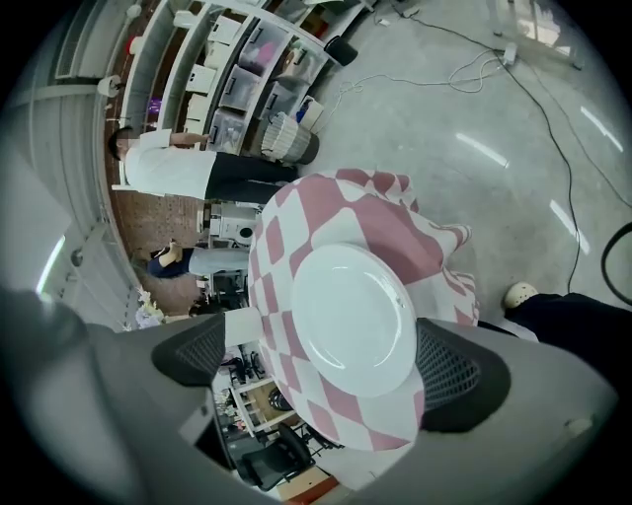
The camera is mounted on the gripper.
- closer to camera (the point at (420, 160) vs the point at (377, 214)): the point at (377, 214)
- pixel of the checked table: (287, 233)
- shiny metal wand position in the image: not found
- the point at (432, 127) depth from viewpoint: 50.5cm
